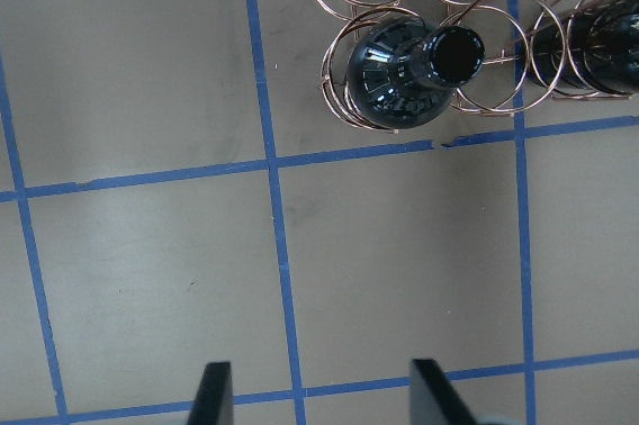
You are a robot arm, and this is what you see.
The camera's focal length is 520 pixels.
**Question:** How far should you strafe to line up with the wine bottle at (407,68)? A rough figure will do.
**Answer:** 2 inches to the right

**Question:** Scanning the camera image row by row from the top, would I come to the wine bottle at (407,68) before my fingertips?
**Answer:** yes

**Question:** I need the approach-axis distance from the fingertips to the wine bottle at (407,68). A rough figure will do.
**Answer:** 5 inches

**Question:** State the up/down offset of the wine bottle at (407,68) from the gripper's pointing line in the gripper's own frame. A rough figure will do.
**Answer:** 5 inches up

